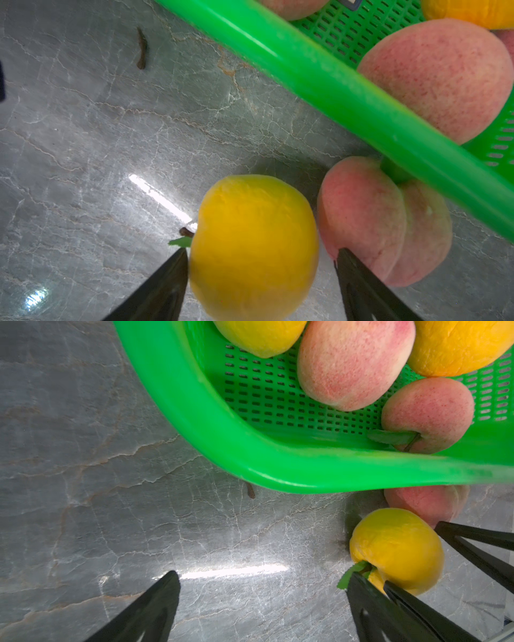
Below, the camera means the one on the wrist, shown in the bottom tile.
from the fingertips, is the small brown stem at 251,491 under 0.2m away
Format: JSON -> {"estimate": true}
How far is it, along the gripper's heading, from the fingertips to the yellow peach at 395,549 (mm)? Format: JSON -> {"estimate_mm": 51}
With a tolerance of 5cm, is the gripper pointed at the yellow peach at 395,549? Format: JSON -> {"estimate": false}
